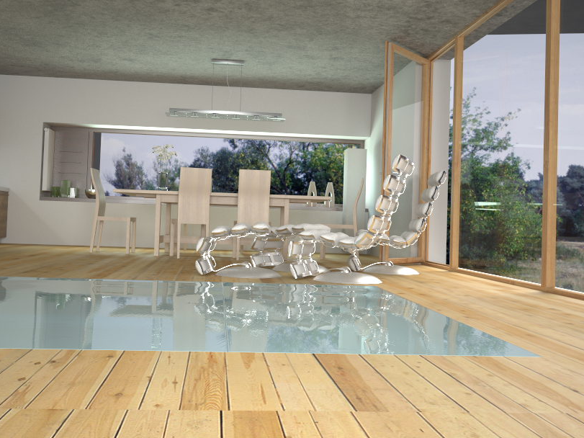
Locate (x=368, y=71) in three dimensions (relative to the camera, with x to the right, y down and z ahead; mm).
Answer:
(999, -1930, 8339)

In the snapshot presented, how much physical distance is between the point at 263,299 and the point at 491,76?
3.41m

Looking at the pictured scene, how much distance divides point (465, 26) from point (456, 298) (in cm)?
340

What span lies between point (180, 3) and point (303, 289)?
316cm

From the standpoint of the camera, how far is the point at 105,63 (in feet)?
27.1

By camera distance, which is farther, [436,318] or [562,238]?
[562,238]

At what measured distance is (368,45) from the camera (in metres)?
7.10

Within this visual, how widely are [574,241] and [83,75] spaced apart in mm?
7093

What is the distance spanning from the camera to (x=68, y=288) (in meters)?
3.82

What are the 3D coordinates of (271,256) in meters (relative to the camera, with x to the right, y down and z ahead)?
(-0.19, 0.36, 6.13)

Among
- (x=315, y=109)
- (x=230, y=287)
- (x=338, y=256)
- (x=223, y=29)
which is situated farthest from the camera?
(x=315, y=109)

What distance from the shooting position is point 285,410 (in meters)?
1.52

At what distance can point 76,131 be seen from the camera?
31.5 ft

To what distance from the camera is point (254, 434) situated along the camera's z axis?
4.40 feet

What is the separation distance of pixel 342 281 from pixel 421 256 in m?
2.90

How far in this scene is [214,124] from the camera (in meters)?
9.49

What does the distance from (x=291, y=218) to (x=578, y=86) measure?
566 cm

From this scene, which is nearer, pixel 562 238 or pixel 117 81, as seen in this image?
pixel 562 238

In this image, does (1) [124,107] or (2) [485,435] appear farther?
(1) [124,107]

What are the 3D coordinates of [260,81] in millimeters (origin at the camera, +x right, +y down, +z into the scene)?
(-455, -1976, 9081)

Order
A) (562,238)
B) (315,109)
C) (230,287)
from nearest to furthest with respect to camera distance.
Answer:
(230,287)
(562,238)
(315,109)

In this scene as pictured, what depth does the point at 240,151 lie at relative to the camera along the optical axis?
9.96 m

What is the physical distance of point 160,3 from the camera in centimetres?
590
